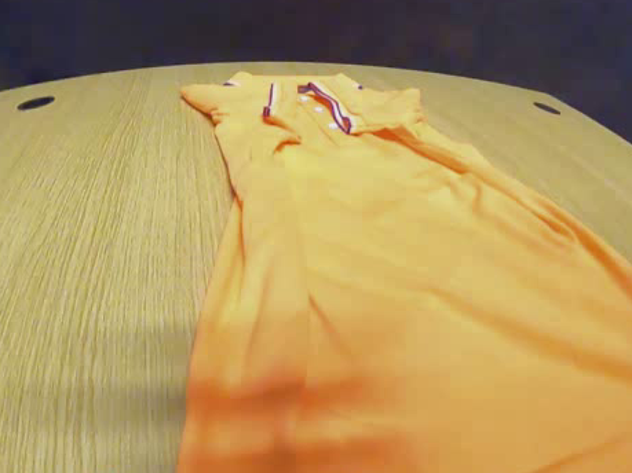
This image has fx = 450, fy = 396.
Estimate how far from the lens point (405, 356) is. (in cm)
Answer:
~20.4 cm
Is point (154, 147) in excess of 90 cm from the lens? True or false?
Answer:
false
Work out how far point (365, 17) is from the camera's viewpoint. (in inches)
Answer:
~26.7 in
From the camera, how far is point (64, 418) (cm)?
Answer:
~15.5 cm
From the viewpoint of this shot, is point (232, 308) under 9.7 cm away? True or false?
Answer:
false
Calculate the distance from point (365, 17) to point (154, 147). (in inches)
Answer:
~20.1 in
